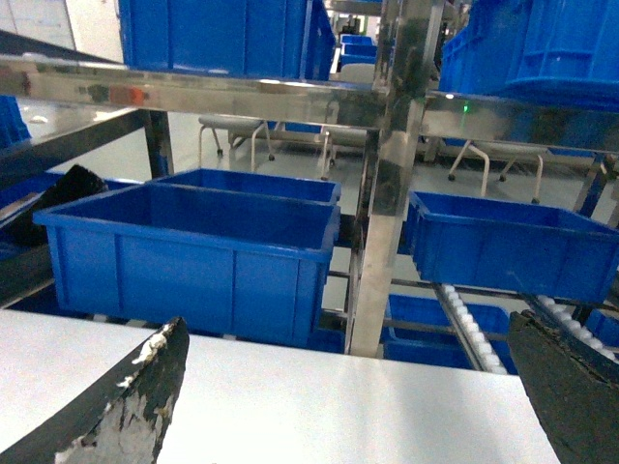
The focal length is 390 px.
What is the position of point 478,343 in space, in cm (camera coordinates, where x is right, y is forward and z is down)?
(28.4, 69.5, 18.9)

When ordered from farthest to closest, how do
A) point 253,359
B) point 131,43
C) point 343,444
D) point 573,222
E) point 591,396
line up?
point 573,222 → point 131,43 → point 253,359 → point 343,444 → point 591,396

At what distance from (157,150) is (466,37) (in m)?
0.951

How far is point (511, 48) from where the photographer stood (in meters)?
0.427

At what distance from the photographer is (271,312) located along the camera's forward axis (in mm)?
614

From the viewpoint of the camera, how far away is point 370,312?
51.2cm

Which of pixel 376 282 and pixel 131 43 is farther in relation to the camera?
pixel 131 43

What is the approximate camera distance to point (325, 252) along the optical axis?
57.2 cm

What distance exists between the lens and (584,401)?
0.255ft

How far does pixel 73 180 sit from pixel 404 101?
1.063 metres

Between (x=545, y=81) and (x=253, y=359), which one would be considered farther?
(x=253, y=359)

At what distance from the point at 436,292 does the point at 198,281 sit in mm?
614

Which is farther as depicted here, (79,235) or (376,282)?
(79,235)

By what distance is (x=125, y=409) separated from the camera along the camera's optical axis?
0.233 ft

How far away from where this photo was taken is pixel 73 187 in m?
1.086

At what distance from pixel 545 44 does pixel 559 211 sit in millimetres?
947

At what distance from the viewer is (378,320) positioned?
20.35 inches

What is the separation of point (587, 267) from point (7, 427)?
3.582ft

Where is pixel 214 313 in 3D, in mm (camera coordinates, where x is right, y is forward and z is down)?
(-170, 623, 121)

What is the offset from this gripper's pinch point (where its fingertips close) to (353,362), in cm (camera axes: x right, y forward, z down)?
(3.7, 43.4, 14.8)

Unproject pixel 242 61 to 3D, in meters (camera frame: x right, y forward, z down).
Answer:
(-0.130, 0.645, -0.296)

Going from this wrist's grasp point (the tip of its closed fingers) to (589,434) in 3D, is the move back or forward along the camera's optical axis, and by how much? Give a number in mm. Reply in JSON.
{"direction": "back", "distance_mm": 23}

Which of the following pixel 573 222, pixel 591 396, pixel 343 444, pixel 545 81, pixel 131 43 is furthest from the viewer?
pixel 573 222

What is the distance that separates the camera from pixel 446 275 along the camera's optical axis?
95.5cm

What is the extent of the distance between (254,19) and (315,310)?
480 mm

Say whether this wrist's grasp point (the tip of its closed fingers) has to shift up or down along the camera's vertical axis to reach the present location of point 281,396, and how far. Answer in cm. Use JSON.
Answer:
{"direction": "down", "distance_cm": 17.5}

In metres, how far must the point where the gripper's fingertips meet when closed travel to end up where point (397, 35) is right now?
0.341
